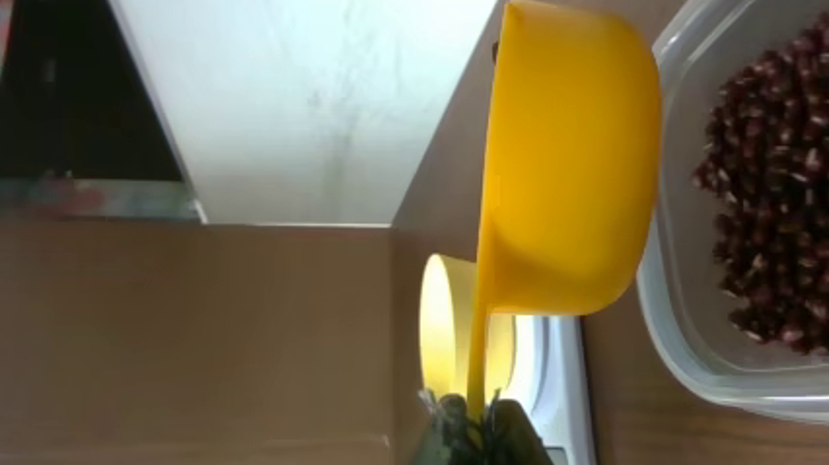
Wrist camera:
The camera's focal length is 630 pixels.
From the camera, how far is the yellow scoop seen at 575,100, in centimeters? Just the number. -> 10.5
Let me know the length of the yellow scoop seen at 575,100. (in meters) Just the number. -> 0.055
